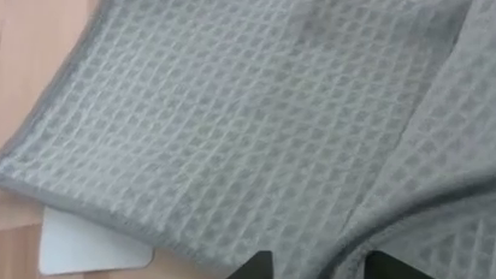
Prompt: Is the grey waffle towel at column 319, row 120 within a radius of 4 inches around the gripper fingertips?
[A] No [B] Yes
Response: B

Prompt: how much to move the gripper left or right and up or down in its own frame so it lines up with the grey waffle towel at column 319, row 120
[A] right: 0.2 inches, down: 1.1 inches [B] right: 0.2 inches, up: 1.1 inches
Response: B

